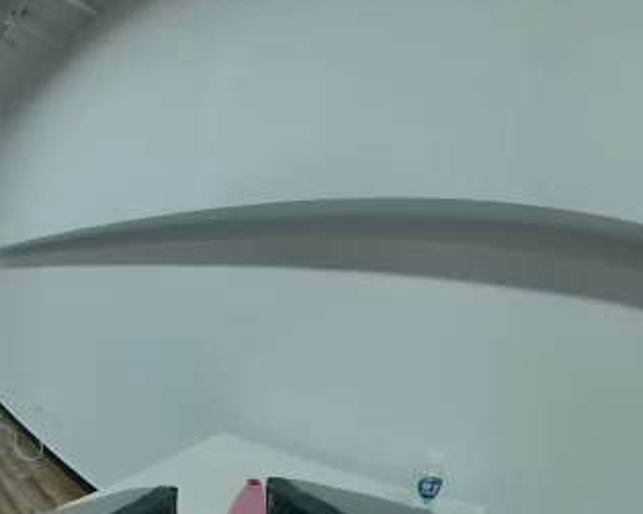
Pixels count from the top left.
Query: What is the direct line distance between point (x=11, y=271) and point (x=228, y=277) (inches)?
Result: 89.4
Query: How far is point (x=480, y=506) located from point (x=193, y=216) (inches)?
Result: 47.5
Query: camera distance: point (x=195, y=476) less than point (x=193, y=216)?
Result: yes
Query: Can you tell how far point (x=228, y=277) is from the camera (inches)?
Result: 40.9
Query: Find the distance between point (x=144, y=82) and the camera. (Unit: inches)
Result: 47.8
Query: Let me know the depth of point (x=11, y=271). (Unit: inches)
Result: 68.7
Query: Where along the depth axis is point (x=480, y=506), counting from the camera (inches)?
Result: 25.2
